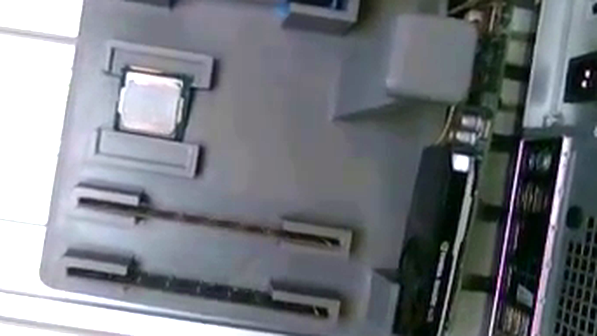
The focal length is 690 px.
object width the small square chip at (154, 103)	35 mm
